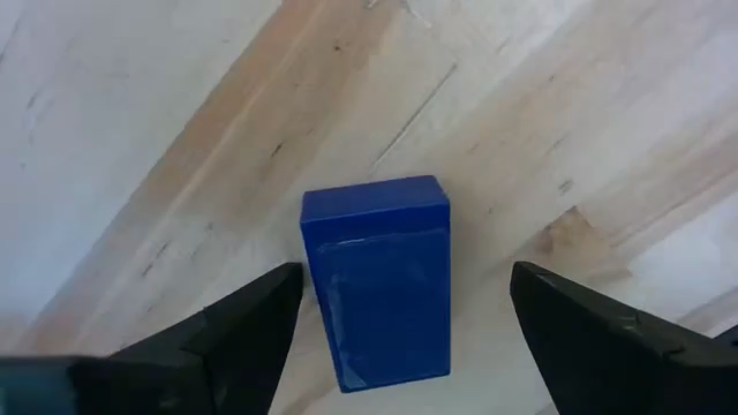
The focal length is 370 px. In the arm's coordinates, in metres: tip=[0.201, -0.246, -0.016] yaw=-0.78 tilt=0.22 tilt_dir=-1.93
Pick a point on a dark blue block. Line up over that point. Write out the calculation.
Dark blue block: pixel (375, 225)
Going straight down, the gripper lands at: (406, 276)
Gap right in the image: about -0.010 m
Gap up in the image: about 0.025 m
Image right, in the arm's axes = (cos(yaw), sin(yaw)) = (cos(-0.78), sin(-0.78)) = (0.711, -0.703)
Image up, in the arm's axes = (-sin(yaw), cos(yaw)) = (0.703, 0.711)
Move = gap right * image right + gap up * image up = -0.010 * (0.711, -0.703) + 0.025 * (0.703, 0.711) = (0.010, 0.025) m
Goal = tip + move = (0.201, -0.246) + (0.010, 0.025) = (0.211, -0.221) m
Distance to move = sqrt(0.010^2 + 0.025^2) = 0.027 m
Lined up before the move (within 0.02 m)? 0.027 >= 0.02, so no
